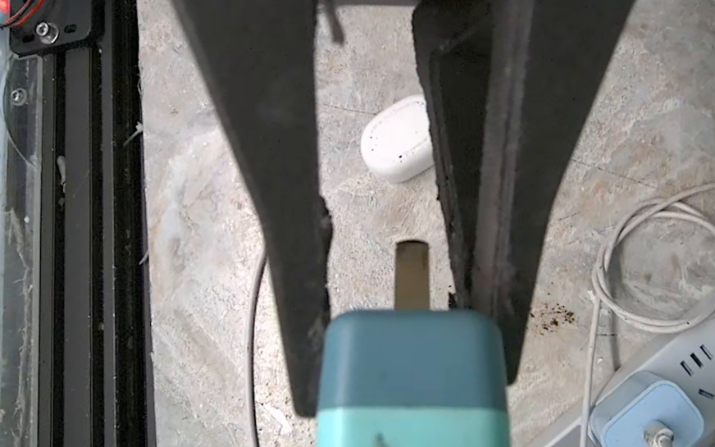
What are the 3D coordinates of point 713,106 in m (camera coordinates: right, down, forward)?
(0.219, -0.067, 0.320)

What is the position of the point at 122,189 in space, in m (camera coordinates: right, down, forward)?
(-0.166, -0.024, 0.410)

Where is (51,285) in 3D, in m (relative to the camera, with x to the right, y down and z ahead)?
(-0.209, 0.038, 0.402)

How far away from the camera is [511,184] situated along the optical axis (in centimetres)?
8.6

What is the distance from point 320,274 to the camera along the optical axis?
0.290 ft

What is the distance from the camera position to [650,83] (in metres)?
0.331

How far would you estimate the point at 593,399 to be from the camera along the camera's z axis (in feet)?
1.033

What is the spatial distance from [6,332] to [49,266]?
48mm

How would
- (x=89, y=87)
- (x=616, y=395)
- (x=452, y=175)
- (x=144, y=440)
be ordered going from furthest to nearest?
(x=89, y=87) → (x=144, y=440) → (x=616, y=395) → (x=452, y=175)

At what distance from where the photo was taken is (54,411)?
38.9cm

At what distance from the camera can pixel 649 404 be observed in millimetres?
245

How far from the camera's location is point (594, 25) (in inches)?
3.01

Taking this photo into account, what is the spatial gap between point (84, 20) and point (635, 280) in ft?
1.381

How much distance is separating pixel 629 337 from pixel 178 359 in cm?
28.2

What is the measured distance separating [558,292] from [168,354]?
0.830 feet

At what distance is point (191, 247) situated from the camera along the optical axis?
0.386 m

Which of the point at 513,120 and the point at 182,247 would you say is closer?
the point at 513,120

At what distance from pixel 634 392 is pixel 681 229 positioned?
0.335 feet

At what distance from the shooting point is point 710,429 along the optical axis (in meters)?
0.273

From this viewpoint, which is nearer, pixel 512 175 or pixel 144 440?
pixel 512 175

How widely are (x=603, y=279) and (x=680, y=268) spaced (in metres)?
0.045

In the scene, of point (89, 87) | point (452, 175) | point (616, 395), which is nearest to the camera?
point (452, 175)

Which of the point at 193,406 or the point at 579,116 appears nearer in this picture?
the point at 579,116
